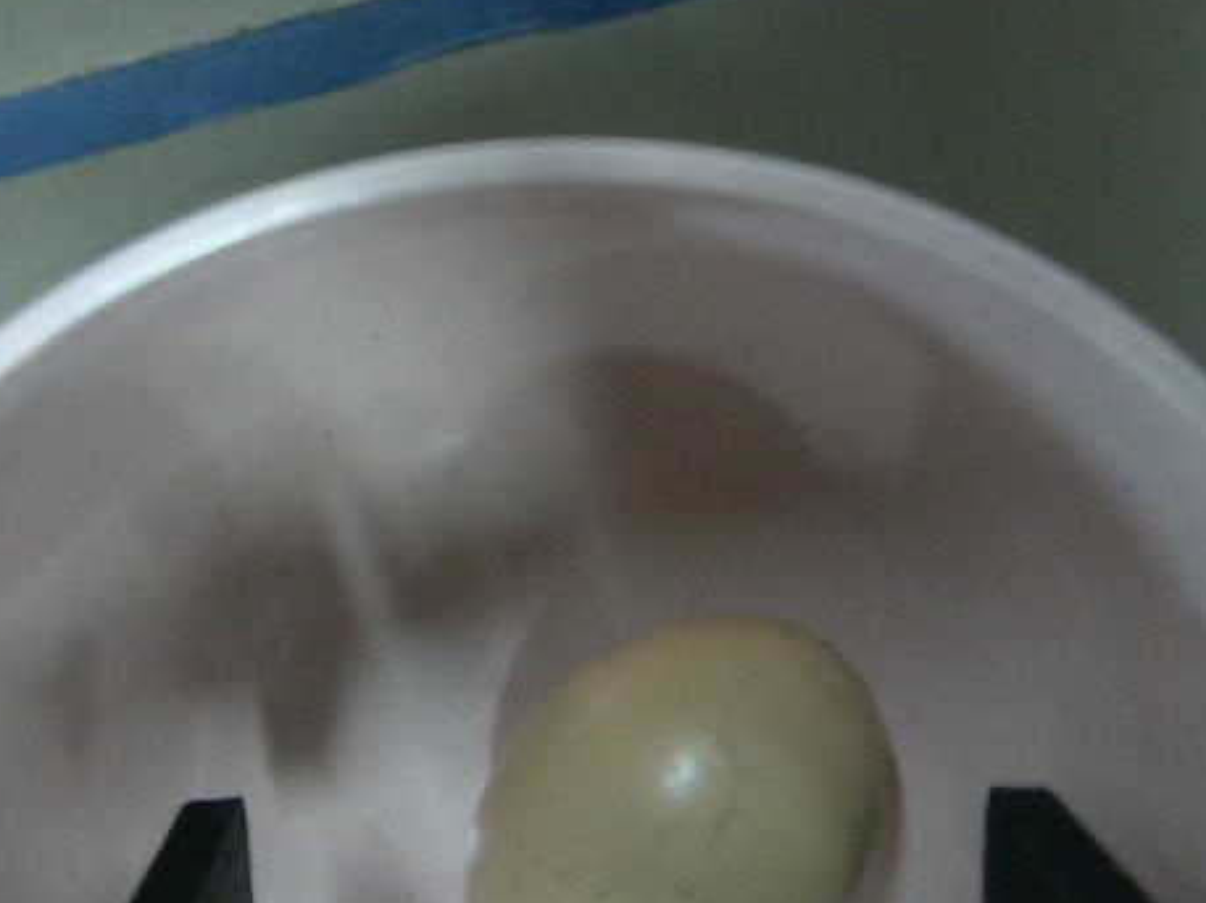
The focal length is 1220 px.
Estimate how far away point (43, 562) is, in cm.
13.5
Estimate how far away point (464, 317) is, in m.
0.145
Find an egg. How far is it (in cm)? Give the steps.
Pixel: (678, 820)
Edges: (477, 817), (883, 817)
Apparent size = 883 - 477 = 406 px
Actual size ≈ 4.7 cm
Distance from the camera = focal length * actual size / apparent size = 1220 * 4.7 / 406 = 14.1 cm
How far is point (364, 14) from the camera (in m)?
0.156
